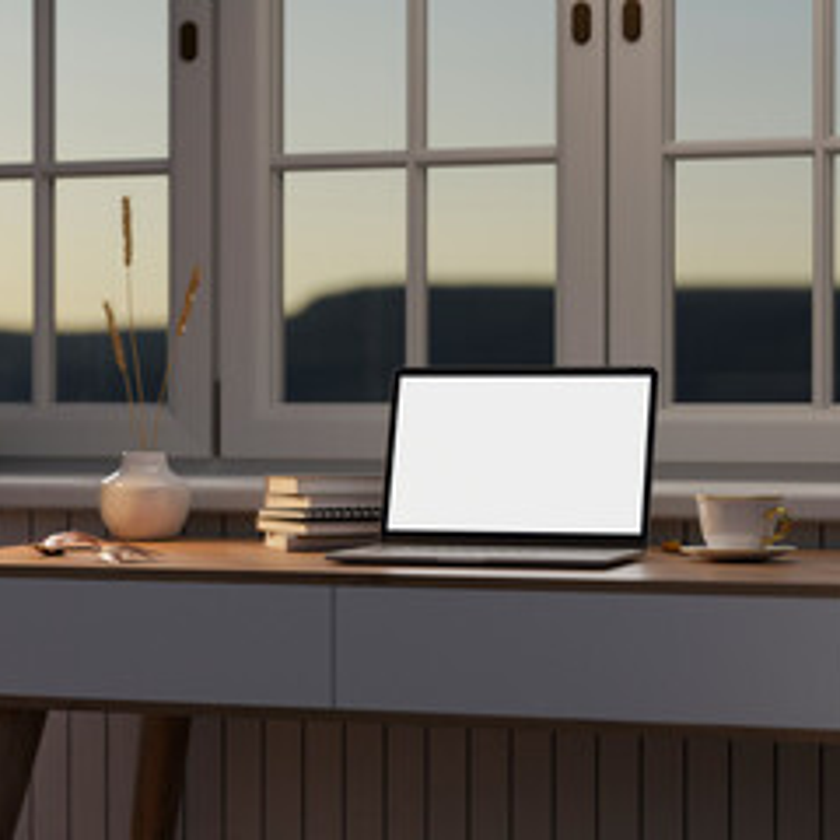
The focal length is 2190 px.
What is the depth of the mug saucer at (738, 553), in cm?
276.4
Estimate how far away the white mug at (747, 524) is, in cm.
276.2
